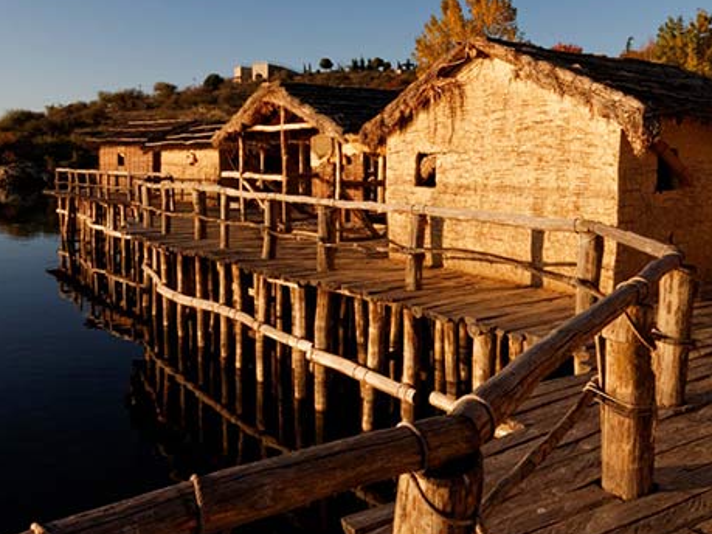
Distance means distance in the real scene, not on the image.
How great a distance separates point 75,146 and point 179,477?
5741 cm

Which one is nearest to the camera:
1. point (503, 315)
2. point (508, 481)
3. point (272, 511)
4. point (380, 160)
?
point (272, 511)

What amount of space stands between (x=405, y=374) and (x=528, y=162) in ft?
11.9

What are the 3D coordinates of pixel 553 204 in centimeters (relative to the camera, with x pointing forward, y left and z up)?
(1040, -283, 90)

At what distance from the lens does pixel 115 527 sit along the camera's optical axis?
1.73 meters

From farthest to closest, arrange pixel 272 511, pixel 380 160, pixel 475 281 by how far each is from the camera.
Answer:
pixel 380 160 → pixel 475 281 → pixel 272 511

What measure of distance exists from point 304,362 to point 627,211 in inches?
224

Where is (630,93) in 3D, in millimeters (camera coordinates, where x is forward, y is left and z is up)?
(9358, -3568, 2243)

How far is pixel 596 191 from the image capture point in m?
9.78

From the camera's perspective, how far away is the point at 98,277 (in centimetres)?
2453

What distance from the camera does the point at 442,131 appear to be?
12152mm

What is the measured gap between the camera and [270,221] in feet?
43.8

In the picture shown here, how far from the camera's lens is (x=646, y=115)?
885 centimetres

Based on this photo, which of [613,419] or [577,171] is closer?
[613,419]

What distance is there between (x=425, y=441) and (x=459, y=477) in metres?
0.21

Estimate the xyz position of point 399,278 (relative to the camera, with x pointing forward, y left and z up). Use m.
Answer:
(11.31, -0.68, -0.17)

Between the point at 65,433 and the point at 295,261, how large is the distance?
17.2ft

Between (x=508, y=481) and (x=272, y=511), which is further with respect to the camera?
(x=508, y=481)

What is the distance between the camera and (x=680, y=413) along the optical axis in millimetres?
5664

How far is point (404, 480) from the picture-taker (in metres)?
2.44

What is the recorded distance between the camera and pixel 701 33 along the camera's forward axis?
40.2 metres

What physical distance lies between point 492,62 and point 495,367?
4.99 metres

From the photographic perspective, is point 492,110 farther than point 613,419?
Yes
